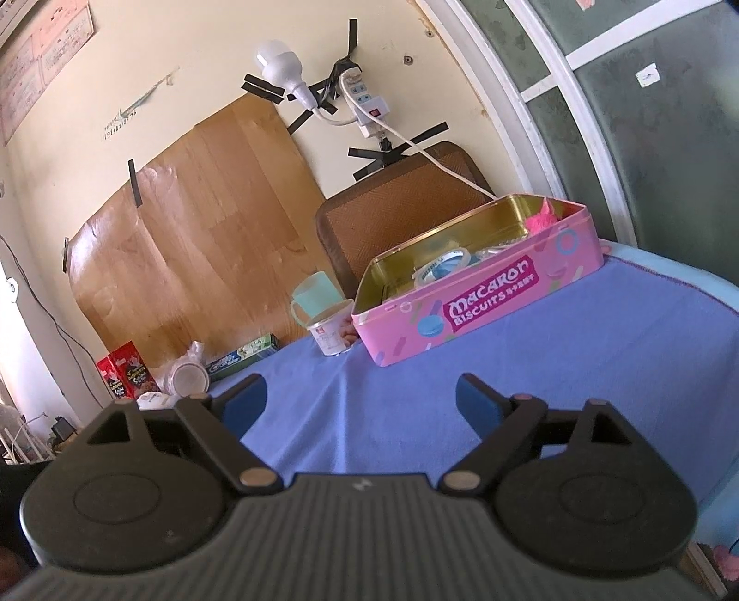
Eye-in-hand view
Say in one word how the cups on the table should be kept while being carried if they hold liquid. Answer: Upright
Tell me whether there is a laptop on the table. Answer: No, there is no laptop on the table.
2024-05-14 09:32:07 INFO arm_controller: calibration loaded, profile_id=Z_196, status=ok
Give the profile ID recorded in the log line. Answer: Z_196
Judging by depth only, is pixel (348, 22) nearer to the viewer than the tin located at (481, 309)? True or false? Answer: false
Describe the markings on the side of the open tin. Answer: White lettering and colorful shapes on pink
